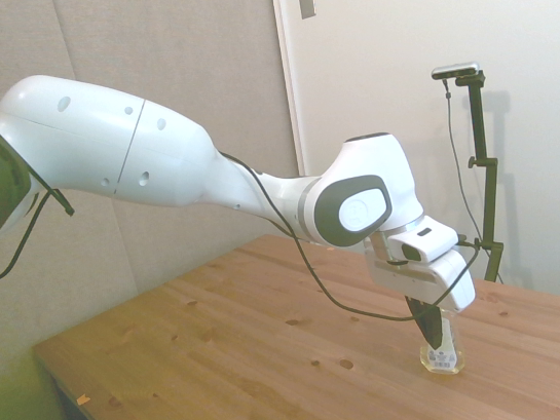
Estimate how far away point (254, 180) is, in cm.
56.0
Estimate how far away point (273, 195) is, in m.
0.58
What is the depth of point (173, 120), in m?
0.40
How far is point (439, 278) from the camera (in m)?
0.52
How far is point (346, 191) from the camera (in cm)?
49.0
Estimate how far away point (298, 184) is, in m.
0.57
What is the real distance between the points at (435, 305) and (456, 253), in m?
0.11
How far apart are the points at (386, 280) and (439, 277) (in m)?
0.14
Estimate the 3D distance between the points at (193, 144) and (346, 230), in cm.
20.3
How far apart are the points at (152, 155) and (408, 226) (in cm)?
33.3
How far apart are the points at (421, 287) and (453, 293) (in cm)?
6.4
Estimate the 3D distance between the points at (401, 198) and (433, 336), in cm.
22.9
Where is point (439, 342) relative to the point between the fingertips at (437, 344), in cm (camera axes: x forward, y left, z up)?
-1.1, 0.0, 0.7
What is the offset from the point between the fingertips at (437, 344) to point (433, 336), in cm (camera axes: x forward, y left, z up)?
-2.0, 1.2, 2.0
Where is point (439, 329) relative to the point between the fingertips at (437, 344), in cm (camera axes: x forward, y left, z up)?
-1.6, 0.1, 3.0
